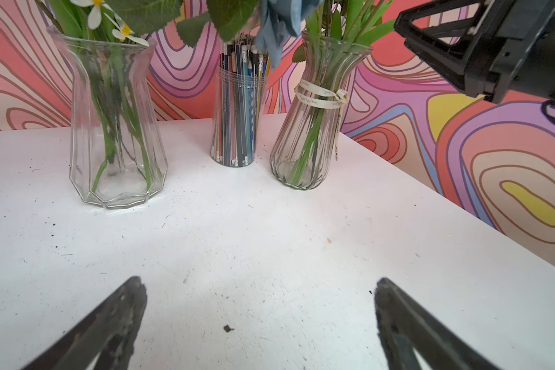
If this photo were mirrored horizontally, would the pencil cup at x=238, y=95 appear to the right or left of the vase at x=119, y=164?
left
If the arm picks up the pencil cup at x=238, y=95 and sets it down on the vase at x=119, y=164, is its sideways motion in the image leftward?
yes
